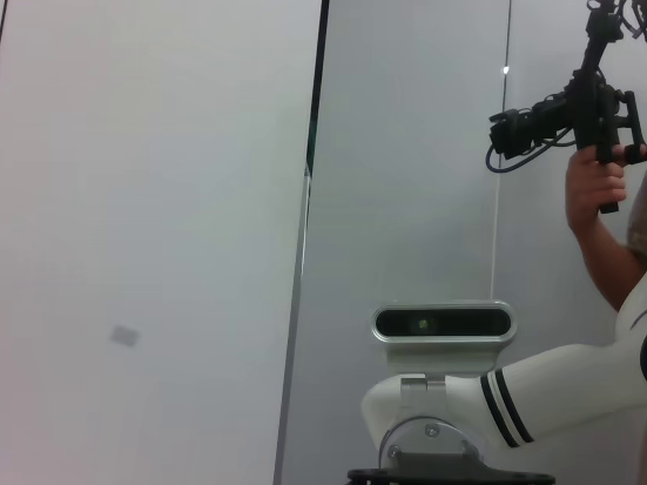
More than 600 mm between the camera and point 493,215? Reply YES or NO.
YES

distance from point 425,41 to point 605,196?
702 mm

What's the z-distance of point 605,196 from the camera?
905 mm

Along the viewing direction, how far away is point 174,439?
838 mm

